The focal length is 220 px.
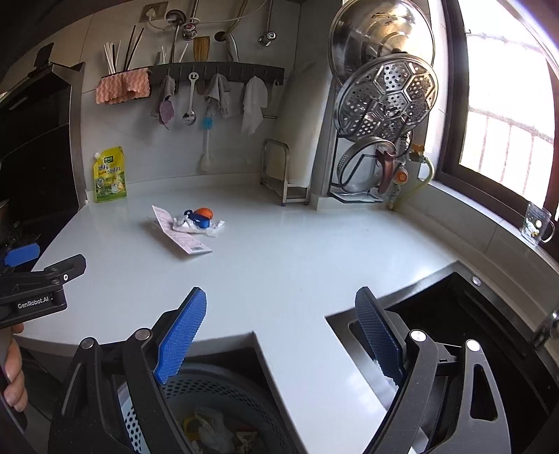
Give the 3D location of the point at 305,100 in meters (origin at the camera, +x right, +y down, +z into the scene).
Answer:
(0.066, -0.369, 0.486)

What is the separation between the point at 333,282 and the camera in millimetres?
334

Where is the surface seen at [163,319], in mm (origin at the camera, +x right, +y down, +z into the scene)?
(-52, 36, 80)

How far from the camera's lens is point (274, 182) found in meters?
0.671

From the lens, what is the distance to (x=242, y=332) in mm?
236

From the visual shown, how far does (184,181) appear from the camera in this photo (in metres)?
0.659

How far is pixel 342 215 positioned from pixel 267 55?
1.980ft

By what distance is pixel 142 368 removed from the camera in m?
0.050

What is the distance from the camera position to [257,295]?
0.294 m

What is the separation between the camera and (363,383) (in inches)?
7.17

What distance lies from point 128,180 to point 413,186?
37.48 inches

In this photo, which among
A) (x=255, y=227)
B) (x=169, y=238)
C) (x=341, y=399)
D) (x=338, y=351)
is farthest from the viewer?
(x=255, y=227)

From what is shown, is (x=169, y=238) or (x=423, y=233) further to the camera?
(x=423, y=233)

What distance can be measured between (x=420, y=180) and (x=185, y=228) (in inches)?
26.86

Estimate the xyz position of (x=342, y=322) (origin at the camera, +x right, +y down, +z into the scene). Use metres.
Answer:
(0.083, 0.112, 0.263)

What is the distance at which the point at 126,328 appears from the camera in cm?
20.4

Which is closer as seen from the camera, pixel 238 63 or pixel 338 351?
pixel 338 351

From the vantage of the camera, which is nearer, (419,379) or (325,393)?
(419,379)

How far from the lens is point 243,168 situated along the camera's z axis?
721mm

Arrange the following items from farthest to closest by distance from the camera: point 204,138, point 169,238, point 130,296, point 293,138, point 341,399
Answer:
point 204,138 → point 293,138 → point 169,238 → point 130,296 → point 341,399

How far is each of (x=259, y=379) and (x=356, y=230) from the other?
39.6cm

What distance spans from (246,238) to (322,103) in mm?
357

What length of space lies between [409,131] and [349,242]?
1.465 ft
